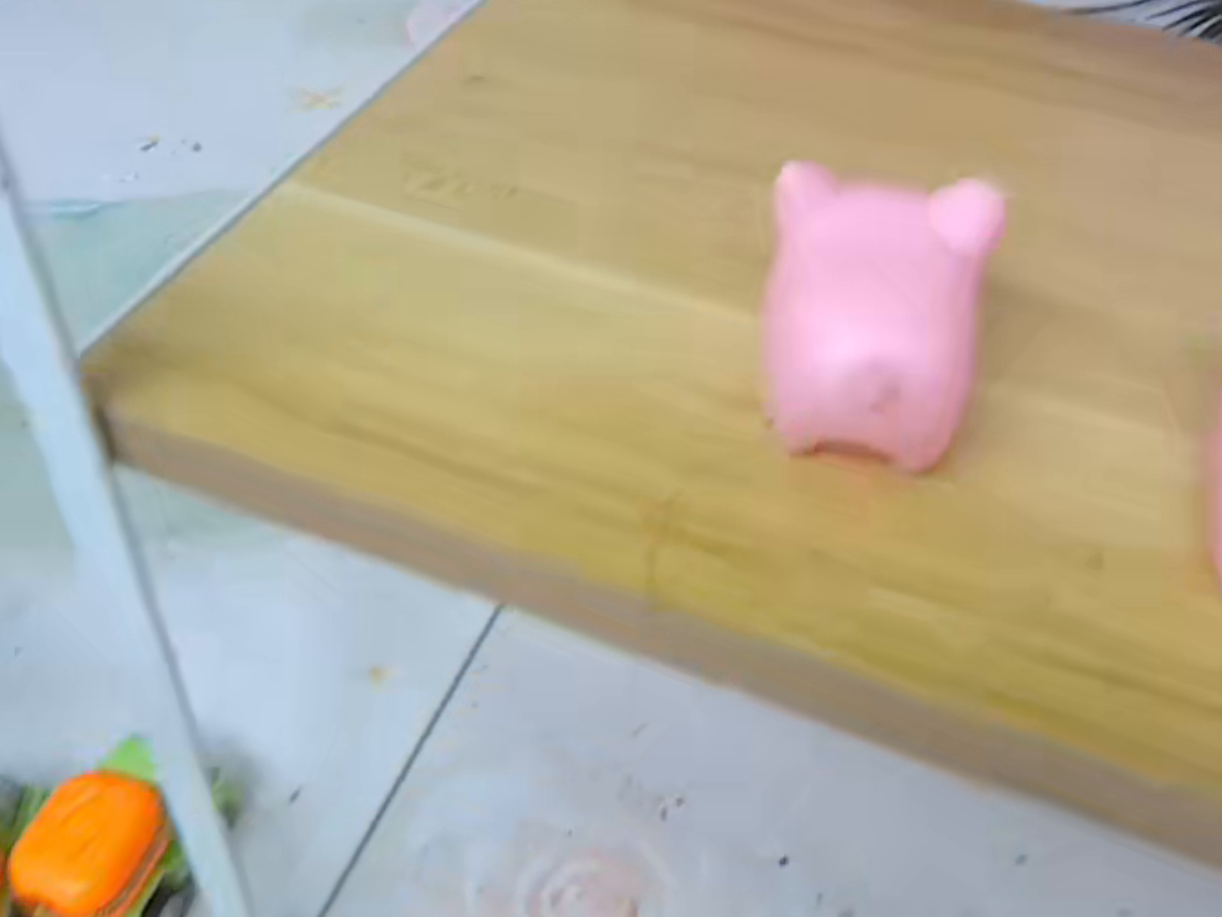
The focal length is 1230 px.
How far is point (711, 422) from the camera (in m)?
0.18
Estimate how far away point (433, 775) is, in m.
0.32
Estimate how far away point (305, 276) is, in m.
0.20
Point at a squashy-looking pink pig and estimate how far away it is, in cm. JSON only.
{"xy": [883, 249], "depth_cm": 17.0}
